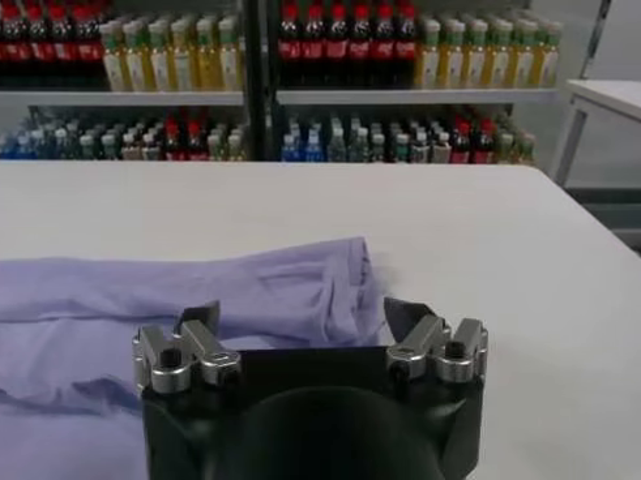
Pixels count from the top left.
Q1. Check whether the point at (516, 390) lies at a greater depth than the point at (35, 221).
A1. No

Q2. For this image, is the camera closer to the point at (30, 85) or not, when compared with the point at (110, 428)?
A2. No

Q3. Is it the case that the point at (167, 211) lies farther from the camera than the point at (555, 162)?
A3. No

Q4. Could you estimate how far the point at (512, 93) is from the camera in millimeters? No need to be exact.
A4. 1362 millimetres

